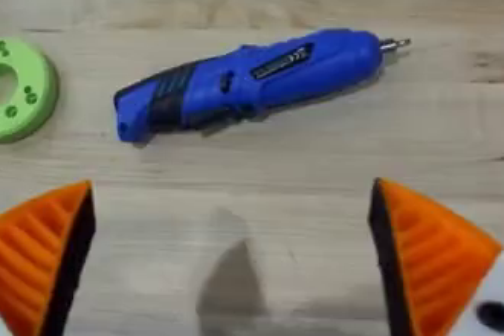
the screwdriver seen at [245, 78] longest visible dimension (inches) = 9
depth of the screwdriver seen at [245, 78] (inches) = 16
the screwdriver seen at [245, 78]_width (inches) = 2
